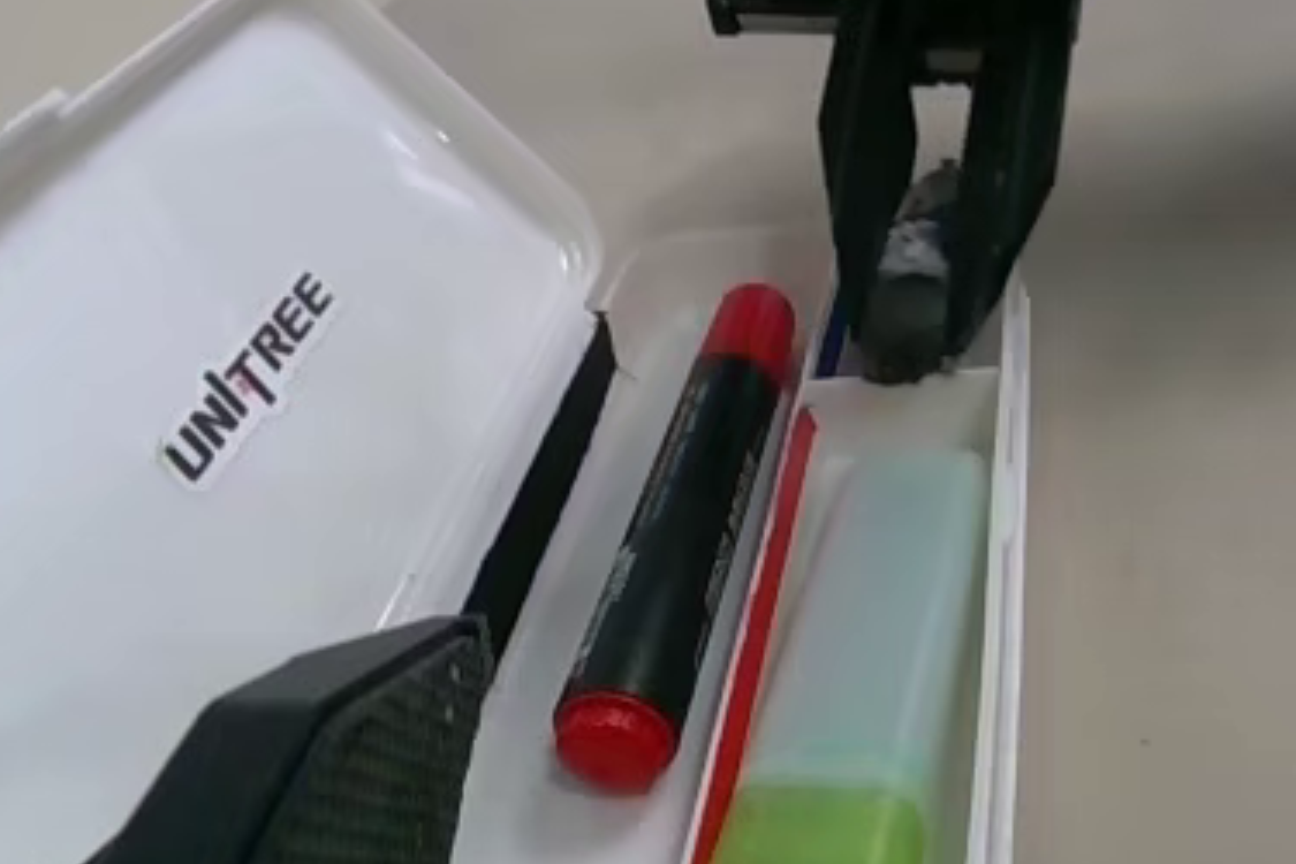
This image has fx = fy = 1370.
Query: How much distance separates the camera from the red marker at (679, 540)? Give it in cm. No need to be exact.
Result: 21
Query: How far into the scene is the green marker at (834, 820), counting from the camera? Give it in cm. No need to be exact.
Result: 17
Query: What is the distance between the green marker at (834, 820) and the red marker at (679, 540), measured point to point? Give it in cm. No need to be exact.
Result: 6
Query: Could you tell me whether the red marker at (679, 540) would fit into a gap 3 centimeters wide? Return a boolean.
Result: True
